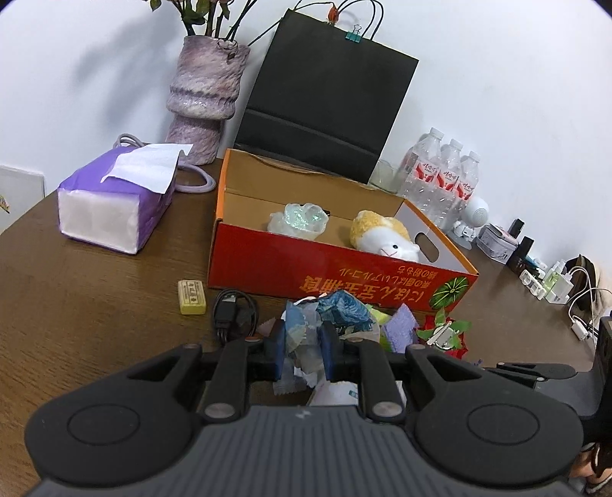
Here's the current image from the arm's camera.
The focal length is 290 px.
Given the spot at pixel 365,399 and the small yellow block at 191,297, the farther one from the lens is the small yellow block at 191,297.
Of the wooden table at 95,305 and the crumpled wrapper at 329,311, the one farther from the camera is the wooden table.
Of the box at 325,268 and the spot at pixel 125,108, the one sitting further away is the spot at pixel 125,108.
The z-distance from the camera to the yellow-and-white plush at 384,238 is 35cm.
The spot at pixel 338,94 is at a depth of 44cm.
